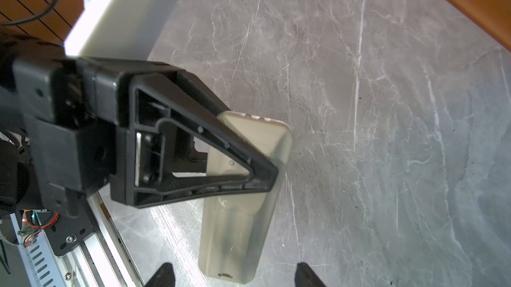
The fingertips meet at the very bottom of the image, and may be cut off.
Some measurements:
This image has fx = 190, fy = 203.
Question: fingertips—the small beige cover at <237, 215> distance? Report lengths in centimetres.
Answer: The small beige cover at <237, 215> lies roughly 3.6 centimetres from the fingertips.

